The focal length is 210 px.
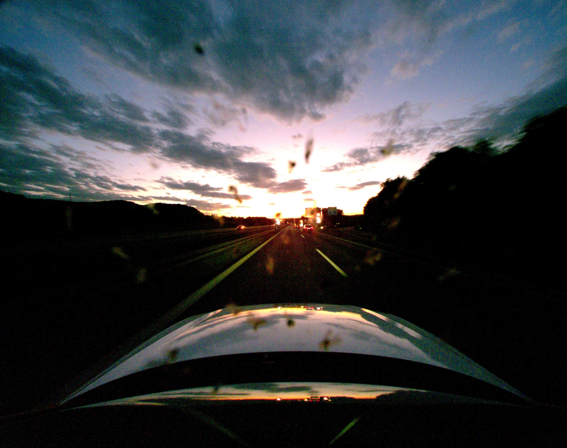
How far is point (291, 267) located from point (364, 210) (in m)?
67.4

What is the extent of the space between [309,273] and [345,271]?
116cm

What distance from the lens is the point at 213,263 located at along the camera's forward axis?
785 cm

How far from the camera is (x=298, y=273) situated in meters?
6.50

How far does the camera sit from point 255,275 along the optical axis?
6.25 meters

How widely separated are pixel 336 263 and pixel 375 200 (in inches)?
2609

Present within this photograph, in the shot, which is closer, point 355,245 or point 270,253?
point 270,253

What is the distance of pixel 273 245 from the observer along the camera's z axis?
623 inches

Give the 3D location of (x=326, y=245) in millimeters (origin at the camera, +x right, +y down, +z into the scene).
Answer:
(2678, 1574, 14515)

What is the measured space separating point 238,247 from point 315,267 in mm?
6902

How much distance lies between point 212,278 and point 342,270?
12.9ft

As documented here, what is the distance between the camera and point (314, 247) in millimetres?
13914

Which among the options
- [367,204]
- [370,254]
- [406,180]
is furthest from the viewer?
[367,204]

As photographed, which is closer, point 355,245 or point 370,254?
point 370,254

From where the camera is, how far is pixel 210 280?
19.0 feet

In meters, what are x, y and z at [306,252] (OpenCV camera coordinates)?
(1.01, 1.54, 11.11)

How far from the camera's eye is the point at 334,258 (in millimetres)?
9200

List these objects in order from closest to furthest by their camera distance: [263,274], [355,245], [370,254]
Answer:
1. [263,274]
2. [370,254]
3. [355,245]

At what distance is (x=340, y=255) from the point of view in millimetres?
10176

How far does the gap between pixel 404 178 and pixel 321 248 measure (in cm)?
4600

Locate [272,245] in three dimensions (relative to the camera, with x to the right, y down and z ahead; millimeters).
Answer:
(-1103, 1617, 15092)

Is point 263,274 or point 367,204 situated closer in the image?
point 263,274

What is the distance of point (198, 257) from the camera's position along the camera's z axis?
685 cm
